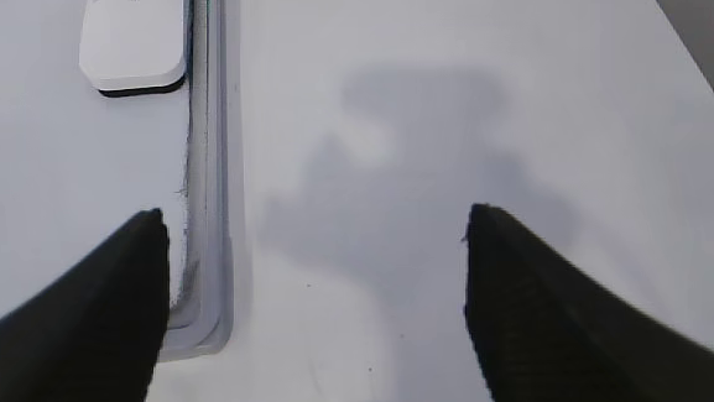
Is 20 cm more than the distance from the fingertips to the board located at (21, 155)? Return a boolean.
false

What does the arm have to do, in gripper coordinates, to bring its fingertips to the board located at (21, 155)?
left 17.0 cm, down 9.6 cm and forward 22.6 cm

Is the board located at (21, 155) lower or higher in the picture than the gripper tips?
higher

